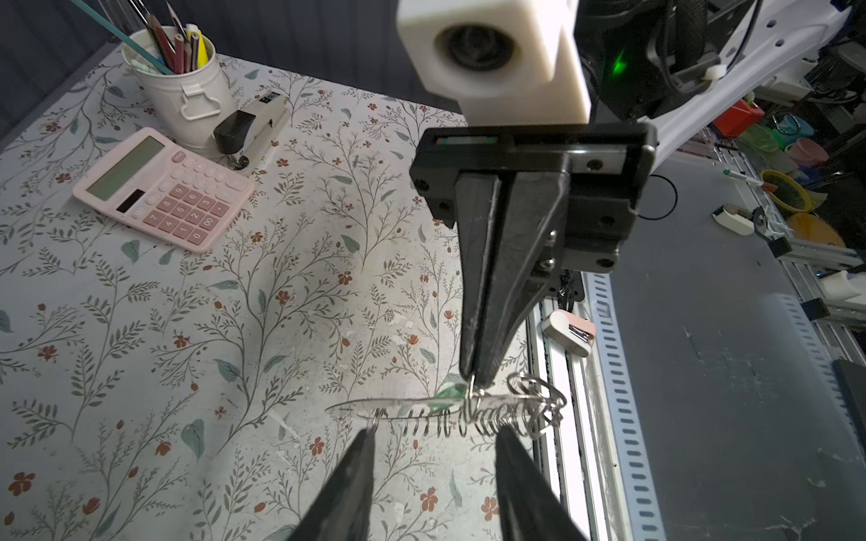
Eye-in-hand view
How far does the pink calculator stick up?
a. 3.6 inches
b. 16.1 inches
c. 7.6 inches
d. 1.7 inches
d. 1.7 inches
